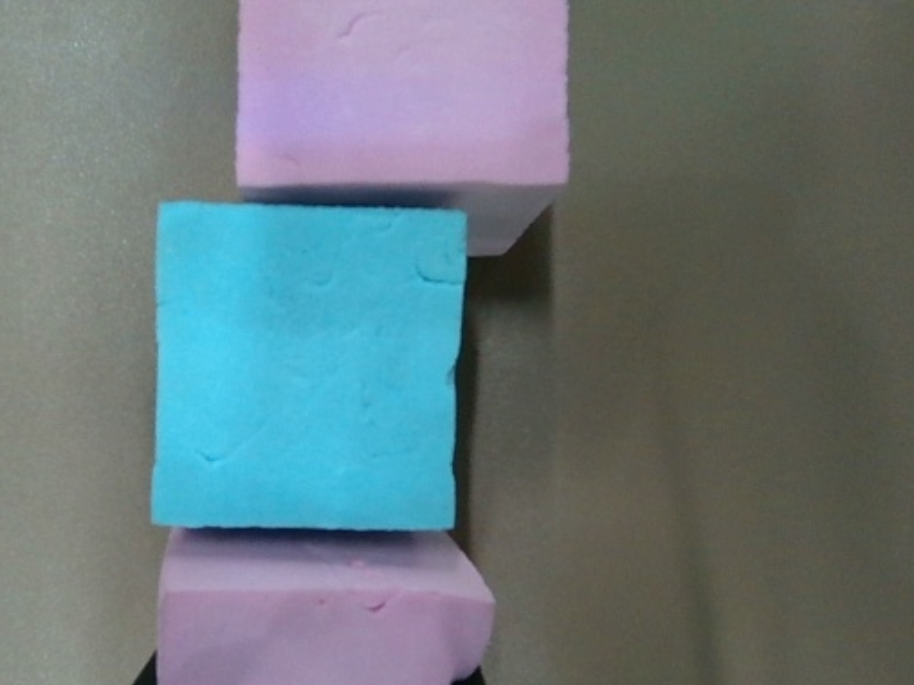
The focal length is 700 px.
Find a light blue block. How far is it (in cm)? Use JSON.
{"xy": [310, 319], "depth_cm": 13.2}
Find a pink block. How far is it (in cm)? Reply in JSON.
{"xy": [314, 648], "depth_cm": 12.7}
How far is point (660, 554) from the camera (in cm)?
20.1
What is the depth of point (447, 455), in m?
0.134
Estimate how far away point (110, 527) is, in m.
0.187
